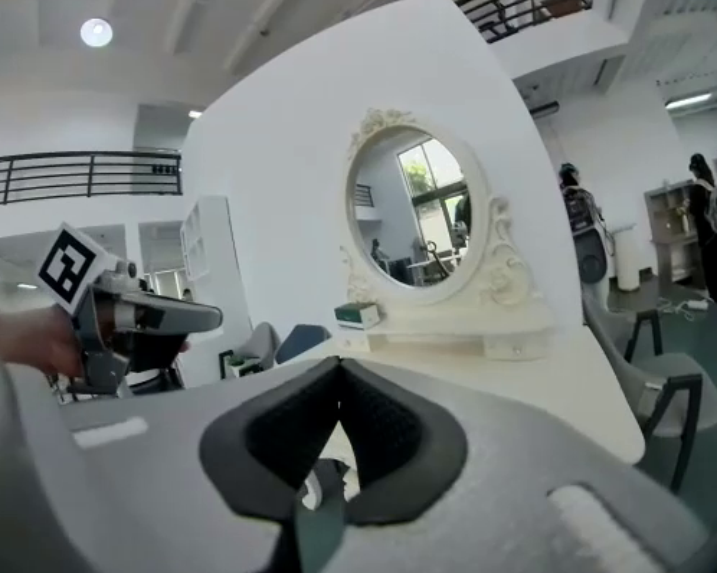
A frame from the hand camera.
Kindly provide the distance between the surface at [539, 269] and the surface at [206, 203]. Reply in plain English.
I get 200.4 centimetres.

which of the surface at [539, 269] and the surface at [339, 408] does the camera see from farther away
Reply in plain English.
It would be the surface at [539, 269].

How far does the camera sit from the surface at [206, 203]? Reply in plain English.
Roughly 140.7 centimetres from the viewpoint.

Which of the surface at [236, 228] or the surface at [413, 303] is the shorter distance from the camera? Reply in plain English.
The surface at [413, 303] is the nearer one.

What is the distance between the camera and the surface at [367, 173]? Reply in plain English.
Estimated at 74.5 centimetres.

What is the depth value of the surface at [288, 284]? Reply in plain English.
It's 118.1 centimetres away.

